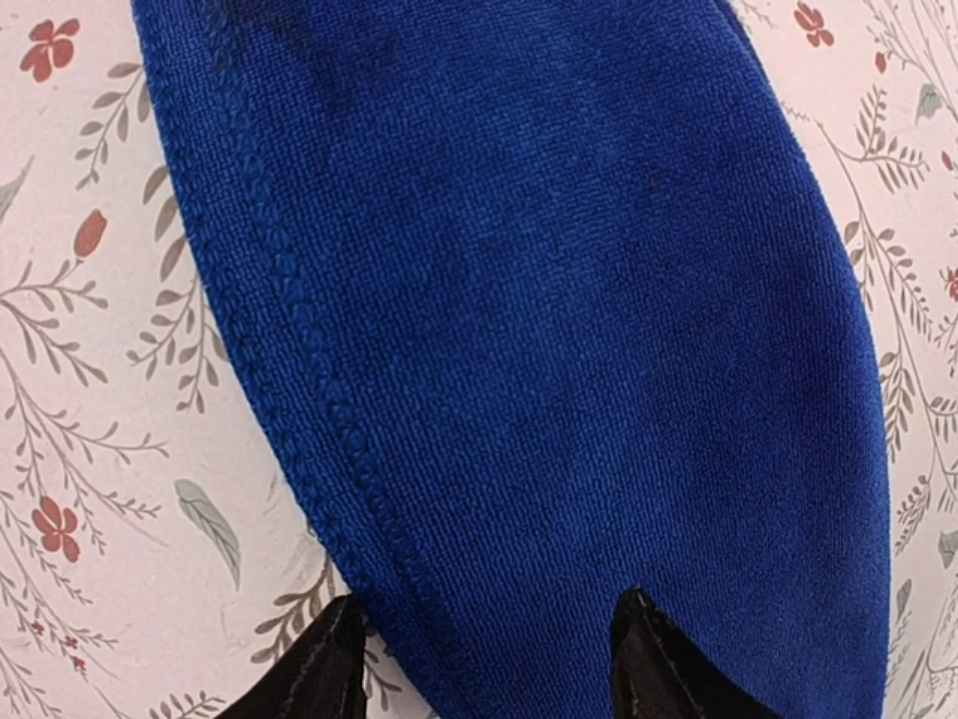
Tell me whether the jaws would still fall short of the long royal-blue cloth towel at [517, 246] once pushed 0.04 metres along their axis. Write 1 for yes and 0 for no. 0
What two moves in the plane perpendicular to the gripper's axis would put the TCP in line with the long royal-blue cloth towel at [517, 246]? 0.005 metres right, then 0.066 metres up
